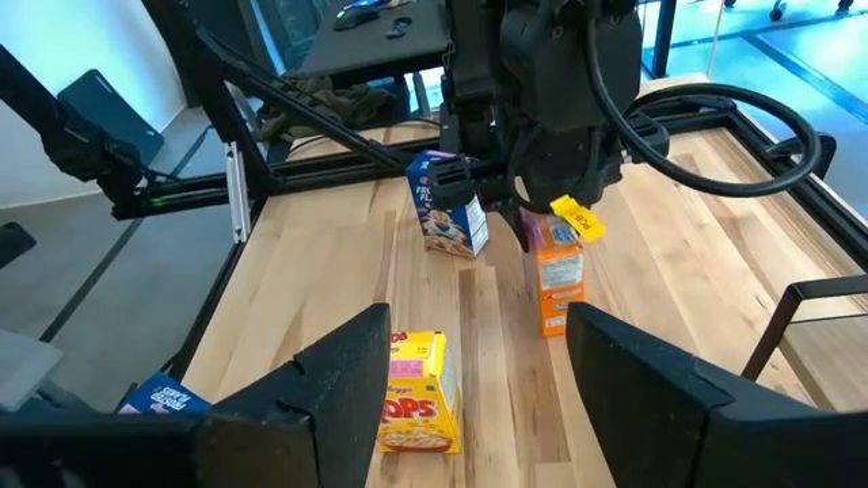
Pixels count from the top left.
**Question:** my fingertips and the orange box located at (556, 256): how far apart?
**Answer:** Roughly 0.273 meters.

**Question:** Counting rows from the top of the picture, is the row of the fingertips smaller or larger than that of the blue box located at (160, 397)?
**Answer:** The row number is smaller for the fingertips.

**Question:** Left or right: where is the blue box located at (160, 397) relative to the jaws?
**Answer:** From what I can see, left.

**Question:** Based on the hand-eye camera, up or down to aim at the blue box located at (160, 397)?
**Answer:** Down, in the image.

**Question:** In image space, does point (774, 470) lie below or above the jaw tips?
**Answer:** In the photo, point (774, 470) is below the jaw tips.

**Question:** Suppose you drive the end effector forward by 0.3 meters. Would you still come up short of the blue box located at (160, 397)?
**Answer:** no

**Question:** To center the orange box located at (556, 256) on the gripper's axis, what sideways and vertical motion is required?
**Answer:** The gripper should go 0.084 meters to the right and 0.084 meters down.

